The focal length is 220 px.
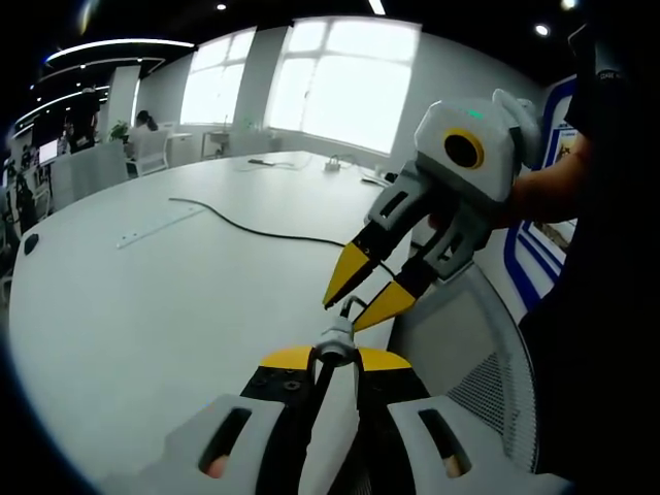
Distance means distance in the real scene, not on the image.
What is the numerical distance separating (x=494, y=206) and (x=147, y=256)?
0.55 meters

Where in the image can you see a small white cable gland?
[335, 338]

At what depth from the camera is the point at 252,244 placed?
0.47 metres

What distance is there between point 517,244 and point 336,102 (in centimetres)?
255.9

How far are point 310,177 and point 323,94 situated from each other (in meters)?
1.98

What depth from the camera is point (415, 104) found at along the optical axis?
1.87 metres

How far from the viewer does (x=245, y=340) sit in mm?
267

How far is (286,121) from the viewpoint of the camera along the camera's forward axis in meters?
2.63

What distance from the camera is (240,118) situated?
108.21 inches

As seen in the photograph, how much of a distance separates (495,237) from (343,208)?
6.324ft

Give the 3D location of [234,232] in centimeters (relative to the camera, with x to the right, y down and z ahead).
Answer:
(-24.3, -4.2, 49.5)

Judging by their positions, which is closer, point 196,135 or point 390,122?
point 390,122

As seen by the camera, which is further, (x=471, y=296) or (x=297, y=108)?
(x=297, y=108)

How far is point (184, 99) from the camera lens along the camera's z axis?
10.005 feet

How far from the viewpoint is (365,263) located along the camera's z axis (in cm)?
15.1

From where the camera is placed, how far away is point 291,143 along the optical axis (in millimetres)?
2671

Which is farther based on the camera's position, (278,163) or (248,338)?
(278,163)

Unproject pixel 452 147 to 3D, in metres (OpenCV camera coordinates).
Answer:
(0.072, -0.062, 0.108)
